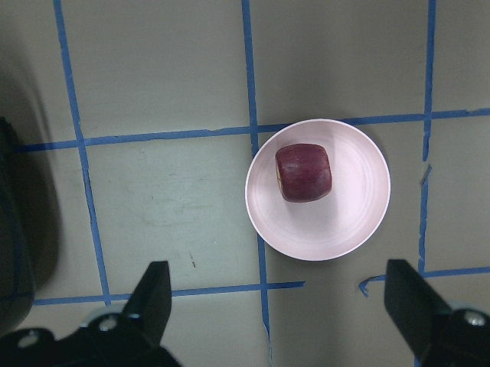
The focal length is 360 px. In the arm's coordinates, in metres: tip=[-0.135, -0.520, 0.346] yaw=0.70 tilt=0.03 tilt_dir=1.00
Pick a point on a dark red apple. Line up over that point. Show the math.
Dark red apple: at (302, 164)
Spot straight below the gripper: (257, 163)
Offset right in the picture: about 0.051 m
Offset up in the picture: about 0.007 m
Picture right, in the arm's axes = (cos(yaw), sin(yaw)) = (cos(0.70), sin(0.70)) = (0.765, 0.644)
Picture up, in the arm's axes = (-sin(yaw), cos(yaw)) = (-0.644, 0.765)
Move = offset right * picture right + offset up * picture up = 0.051 * (0.765, 0.644) + 0.007 * (-0.644, 0.765) = (0.035, 0.038) m
Target = tip + move = (-0.135, -0.520) + (0.035, 0.038) = (-0.100, -0.482) m
Length of the move = sqrt(0.035^2 + 0.038^2) = 0.052 m
Lined up to begin with (within 0.02 m)? 0.052 >= 0.02, so no
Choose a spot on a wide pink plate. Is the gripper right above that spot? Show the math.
Wide pink plate: at (324, 228)
Spot straight below the gripper: (257, 163)
Offset right in the picture: about 0.094 m
Offset up in the picture: about -0.099 m
Picture right, in the arm's axes = (cos(yaw), sin(yaw)) = (cos(0.70), sin(0.70)) = (0.765, 0.644)
Picture up, in the arm's axes = (-sin(yaw), cos(yaw)) = (-0.644, 0.765)
Move = offset right * picture right + offset up * picture up = 0.094 * (0.765, 0.644) + (-0.099) * (-0.644, 0.765) = (0.136, -0.015) m
Target = tip + move = (-0.135, -0.520) + (0.136, -0.015) = (0.001, -0.535) m
Length of the move = sqrt(0.136^2 + (-0.015)^2) = 0.137 m
Lined up (within 0.02 m)? 0.137 >= 0.02, so no
